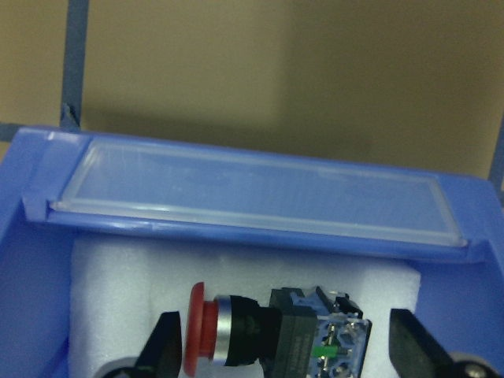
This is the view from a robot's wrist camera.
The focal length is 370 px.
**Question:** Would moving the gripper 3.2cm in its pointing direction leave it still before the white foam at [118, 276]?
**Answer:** no

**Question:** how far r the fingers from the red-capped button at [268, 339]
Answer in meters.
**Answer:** 0.010m

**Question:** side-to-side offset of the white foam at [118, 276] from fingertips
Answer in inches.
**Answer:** left: 3.1in

